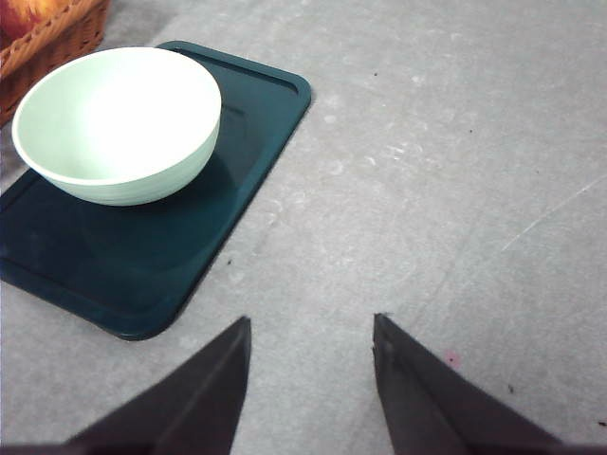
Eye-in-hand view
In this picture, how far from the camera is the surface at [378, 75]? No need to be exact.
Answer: 42 centimeters.
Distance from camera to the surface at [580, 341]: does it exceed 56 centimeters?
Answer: No.
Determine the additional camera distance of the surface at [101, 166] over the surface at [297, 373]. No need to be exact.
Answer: 6 centimeters.
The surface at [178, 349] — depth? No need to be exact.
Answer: 27 centimeters.
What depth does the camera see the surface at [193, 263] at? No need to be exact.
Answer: 29 centimeters.
